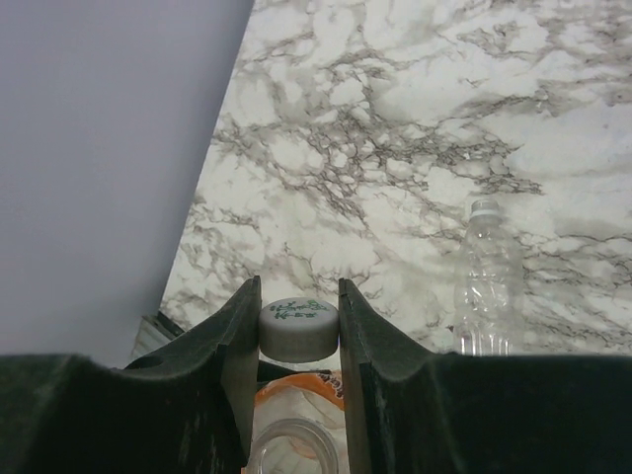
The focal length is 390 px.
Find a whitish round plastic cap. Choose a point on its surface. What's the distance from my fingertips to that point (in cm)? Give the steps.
Where the fingertips would meet: at (303, 290), depth ≈ 14.9 cm
Whitish round plastic cap: at (298, 331), depth ≈ 12.3 cm
Forward = object depth - fingertip depth = 12.3 - 14.9 = -2.6 cm
Right of the fingertips ≈ -0.1 cm
Down from the fingertips ≈ 0.9 cm
Straight-line distance = √(forward² + right² + down²) = √((-2.6)² + (-0.1)² + 0.9²) = 2.8 cm
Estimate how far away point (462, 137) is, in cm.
45.0
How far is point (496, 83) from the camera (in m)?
0.435
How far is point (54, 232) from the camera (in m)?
0.595
